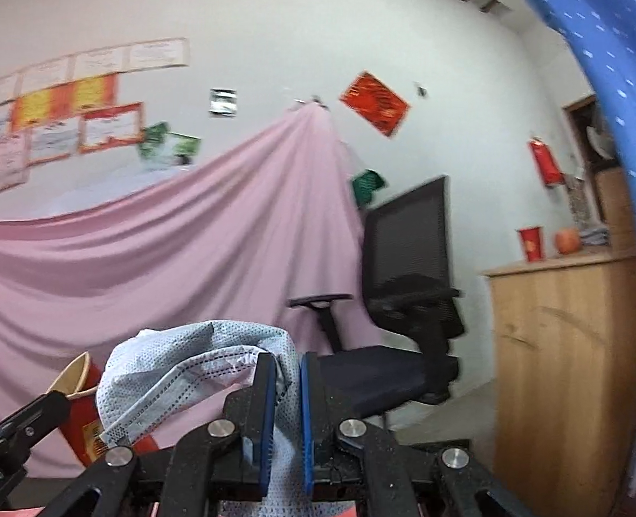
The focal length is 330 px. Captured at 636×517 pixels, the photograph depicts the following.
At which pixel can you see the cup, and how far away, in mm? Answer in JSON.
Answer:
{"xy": [84, 413], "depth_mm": 145}

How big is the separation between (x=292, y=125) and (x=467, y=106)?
4.366ft

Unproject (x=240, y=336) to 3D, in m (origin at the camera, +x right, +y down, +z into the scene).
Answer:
(-0.032, 0.032, 0.131)

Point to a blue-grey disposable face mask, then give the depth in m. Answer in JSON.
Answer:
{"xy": [195, 370], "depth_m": 0.120}

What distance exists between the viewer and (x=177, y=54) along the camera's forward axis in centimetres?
124.0

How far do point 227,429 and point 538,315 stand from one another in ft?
2.361

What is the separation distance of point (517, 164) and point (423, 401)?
206.3 centimetres

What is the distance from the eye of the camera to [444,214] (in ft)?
2.703

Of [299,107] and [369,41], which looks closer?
[299,107]

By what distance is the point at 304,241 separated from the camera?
1.253 m

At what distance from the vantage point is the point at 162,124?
117.4 cm

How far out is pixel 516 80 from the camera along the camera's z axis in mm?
2368

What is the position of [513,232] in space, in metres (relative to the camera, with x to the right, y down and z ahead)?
(1.265, -0.186, 1.869)

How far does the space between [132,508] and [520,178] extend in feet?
8.377

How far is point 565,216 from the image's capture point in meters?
2.254

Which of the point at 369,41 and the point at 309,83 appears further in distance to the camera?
the point at 369,41

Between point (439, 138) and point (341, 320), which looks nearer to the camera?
point (341, 320)

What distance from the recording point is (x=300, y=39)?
4.922 feet

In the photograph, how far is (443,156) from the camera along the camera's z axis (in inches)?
67.33
